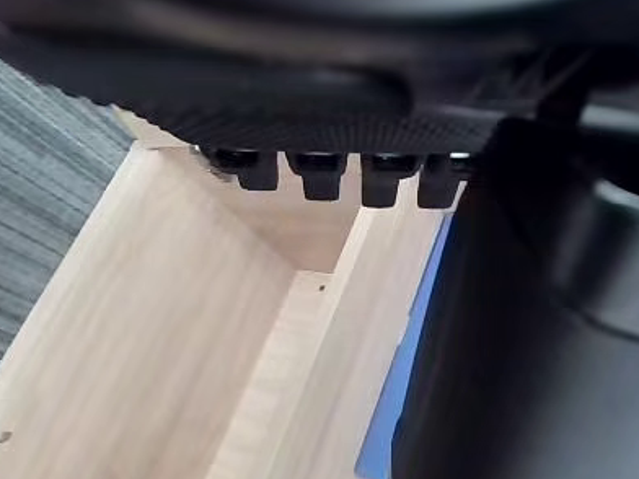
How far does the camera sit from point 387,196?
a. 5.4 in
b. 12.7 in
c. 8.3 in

a

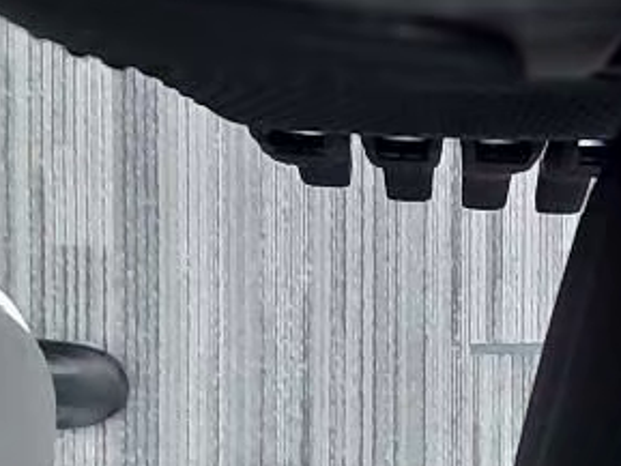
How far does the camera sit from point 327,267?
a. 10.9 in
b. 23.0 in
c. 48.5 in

b

